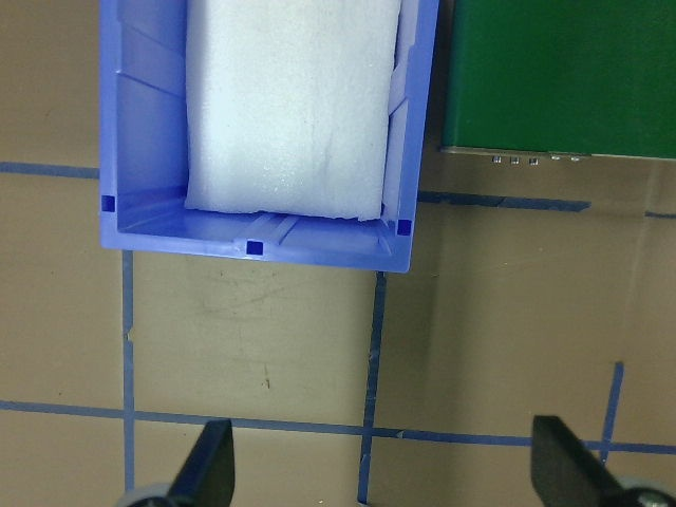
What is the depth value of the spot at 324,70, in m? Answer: The spot at 324,70 sits about 0.397 m away.
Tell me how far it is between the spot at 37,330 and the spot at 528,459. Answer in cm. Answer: About 50.3 cm.
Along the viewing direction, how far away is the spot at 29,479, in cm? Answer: About 50.3 cm from the camera.
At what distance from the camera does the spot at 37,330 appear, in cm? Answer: Close to 47.1 cm.
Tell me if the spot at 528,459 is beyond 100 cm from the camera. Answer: No.
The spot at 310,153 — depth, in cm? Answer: It's 41.0 cm away.
